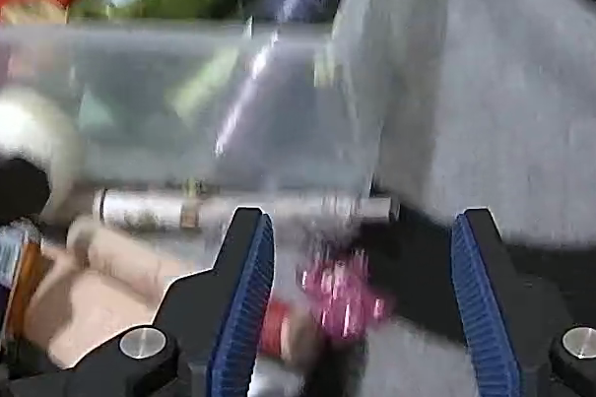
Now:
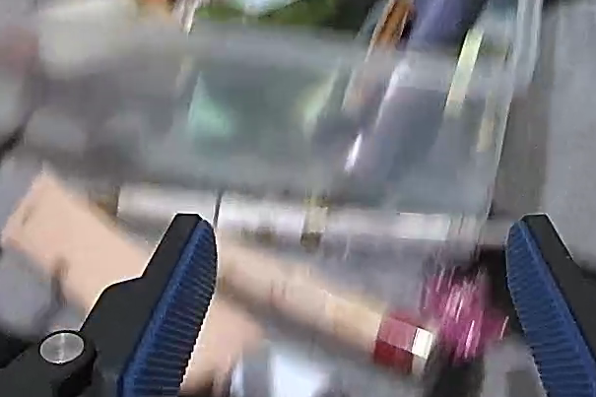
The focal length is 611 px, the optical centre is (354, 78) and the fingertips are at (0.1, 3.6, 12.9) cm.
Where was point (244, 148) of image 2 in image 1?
[132, 142]
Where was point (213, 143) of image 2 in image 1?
[104, 140]
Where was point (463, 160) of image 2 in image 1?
[341, 135]
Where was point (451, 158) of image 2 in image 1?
[328, 134]
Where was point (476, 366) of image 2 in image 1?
[358, 350]
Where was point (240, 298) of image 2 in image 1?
[126, 288]
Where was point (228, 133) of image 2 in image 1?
[114, 128]
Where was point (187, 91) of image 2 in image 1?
[79, 90]
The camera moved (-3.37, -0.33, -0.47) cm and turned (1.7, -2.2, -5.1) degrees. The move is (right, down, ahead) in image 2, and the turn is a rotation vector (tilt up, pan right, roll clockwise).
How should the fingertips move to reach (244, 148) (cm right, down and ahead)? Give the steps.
Same point in image 1: (132, 142)
Lens distortion: too large to triangulate
Estimated depth: about 19.1 cm
Right of the camera = (x - centre x) * depth / focal length = (244 - 354) * 19.1 / 611 = -3.4 cm
Down from the camera = (y - centre y) * depth / focal length = (148 - 78) * 19.1 / 611 = 2.2 cm
Offset = (right, down, depth) - fingertips = (-3.4, 2.2, 19.1) - (0.1, 3.6, 12.9) = (-3.5, -1.4, 6.2) cm
Is that point where the fingertips would close? no
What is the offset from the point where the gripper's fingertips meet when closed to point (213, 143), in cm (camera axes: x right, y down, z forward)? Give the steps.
Same point in image 1: (104, 140)
Lens distortion: too large to triangulate
Estimated depth: about 19.5 cm
Right of the camera = (x - centre x) * depth / focal length = (213 - 354) * 19.5 / 611 = -4.5 cm
Down from the camera = (y - centre y) * depth / focal length = (143 - 78) * 19.5 / 611 = 2.1 cm
Offset = (right, down, depth) - fingertips = (-4.5, 2.1, 19.5) - (0.1, 3.6, 12.9) = (-4.6, -1.5, 6.6) cm
Is that point where the fingertips would close? no
